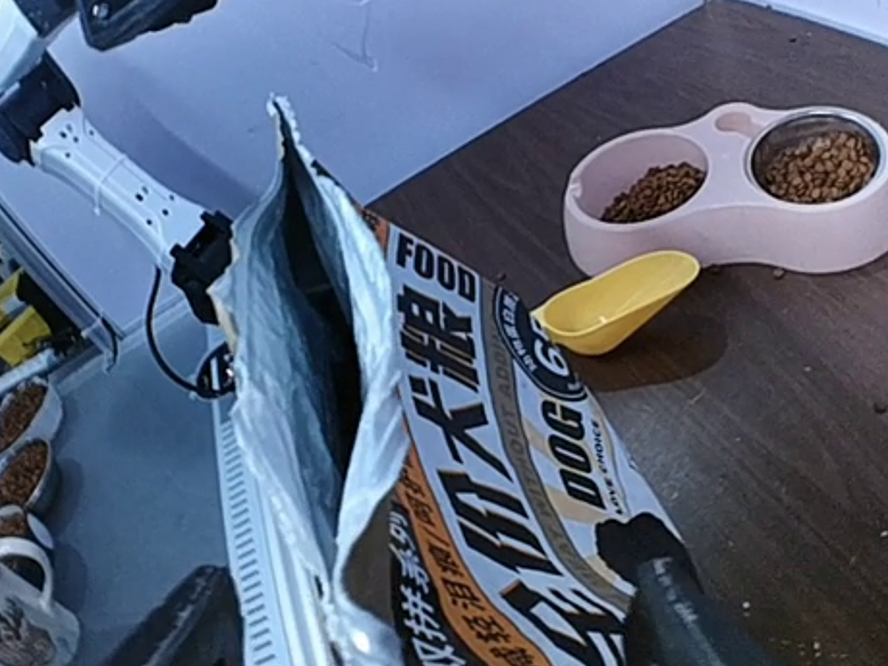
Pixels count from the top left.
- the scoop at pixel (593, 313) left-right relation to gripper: right
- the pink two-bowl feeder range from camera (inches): 18.3
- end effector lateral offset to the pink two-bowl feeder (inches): 9.2 to the right
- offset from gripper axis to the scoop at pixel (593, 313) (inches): 4.9 to the right and 5.7 down
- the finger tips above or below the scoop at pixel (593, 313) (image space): below
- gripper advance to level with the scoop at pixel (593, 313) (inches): 13.8
